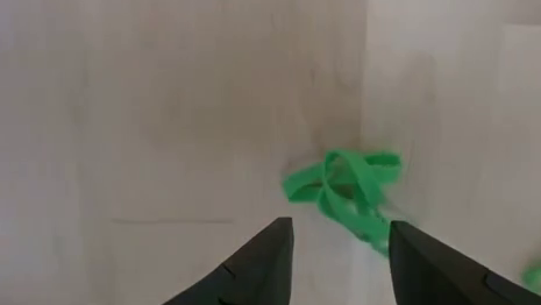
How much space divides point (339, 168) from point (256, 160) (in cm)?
3.0

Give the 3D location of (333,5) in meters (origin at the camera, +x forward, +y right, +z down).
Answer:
(0.123, 0.021, -0.048)

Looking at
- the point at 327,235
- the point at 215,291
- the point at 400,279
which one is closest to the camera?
the point at 215,291

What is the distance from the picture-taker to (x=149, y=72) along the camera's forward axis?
5.23 inches

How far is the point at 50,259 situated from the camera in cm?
15.6

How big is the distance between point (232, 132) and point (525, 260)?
0.13 m

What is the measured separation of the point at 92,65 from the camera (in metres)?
0.13

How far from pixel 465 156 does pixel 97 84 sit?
134 mm

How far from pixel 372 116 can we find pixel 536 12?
0.210ft

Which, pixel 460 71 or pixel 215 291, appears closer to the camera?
pixel 215 291

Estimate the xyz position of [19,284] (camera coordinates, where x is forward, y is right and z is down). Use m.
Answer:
(0.161, -0.101, 0.054)

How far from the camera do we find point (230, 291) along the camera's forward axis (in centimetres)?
6.3

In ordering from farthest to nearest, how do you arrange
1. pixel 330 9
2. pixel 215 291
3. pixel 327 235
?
pixel 327 235, pixel 330 9, pixel 215 291

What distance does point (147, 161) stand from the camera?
0.14 meters

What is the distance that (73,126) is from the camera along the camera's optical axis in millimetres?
140

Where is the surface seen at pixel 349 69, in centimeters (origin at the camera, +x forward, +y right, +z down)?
(12.8, 2.7, -2.8)

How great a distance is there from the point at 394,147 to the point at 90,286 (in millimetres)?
134

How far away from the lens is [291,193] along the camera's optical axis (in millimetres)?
139

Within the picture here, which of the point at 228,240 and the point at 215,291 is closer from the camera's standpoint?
the point at 215,291

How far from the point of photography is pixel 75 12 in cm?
12.9

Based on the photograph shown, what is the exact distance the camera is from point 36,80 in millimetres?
136
